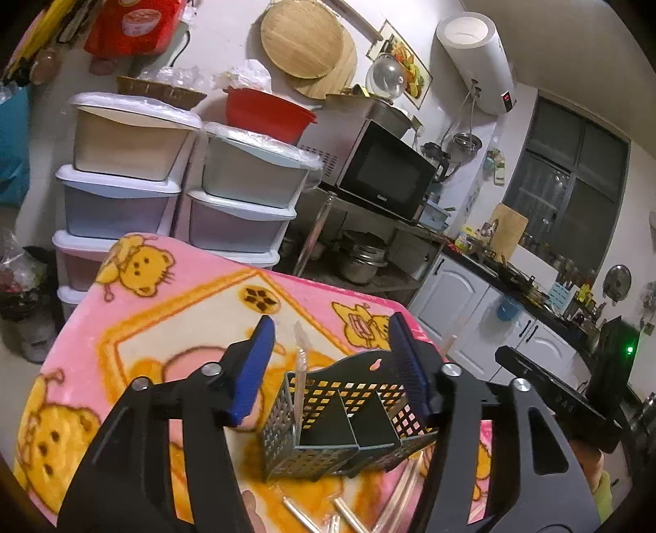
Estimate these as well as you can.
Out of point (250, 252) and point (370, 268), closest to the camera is point (250, 252).
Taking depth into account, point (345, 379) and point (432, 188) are 1.471 metres apart.
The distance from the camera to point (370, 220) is 1.614 metres.
